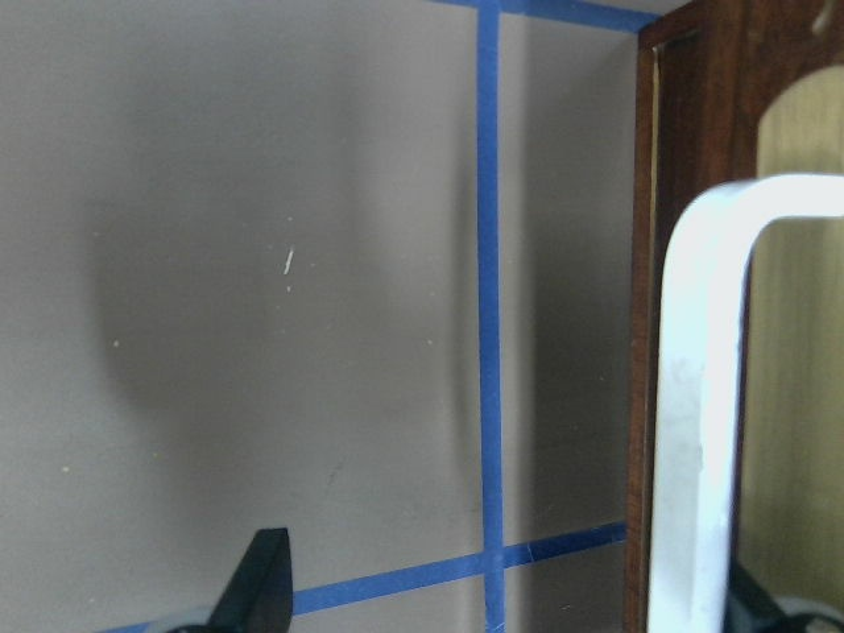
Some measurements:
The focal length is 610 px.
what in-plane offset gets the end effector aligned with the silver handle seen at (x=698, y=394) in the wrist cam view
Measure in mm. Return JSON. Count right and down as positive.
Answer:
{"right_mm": 46, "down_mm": -44}
